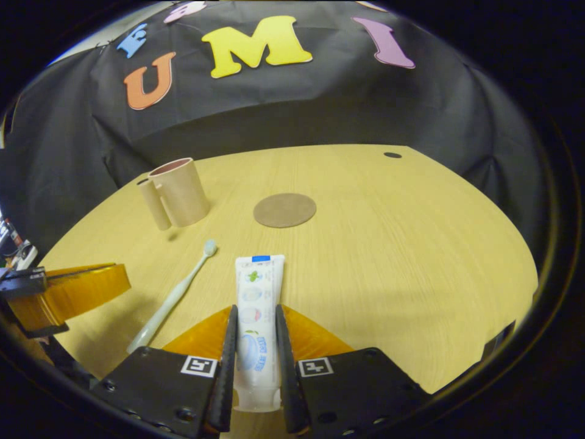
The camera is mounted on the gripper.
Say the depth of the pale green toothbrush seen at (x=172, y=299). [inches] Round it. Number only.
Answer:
6
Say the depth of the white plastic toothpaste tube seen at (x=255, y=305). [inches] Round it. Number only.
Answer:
5
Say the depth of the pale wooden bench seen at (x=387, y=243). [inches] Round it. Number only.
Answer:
8
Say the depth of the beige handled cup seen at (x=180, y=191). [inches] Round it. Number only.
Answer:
10
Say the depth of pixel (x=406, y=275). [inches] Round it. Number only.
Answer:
6
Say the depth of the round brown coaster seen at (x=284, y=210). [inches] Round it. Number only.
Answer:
11
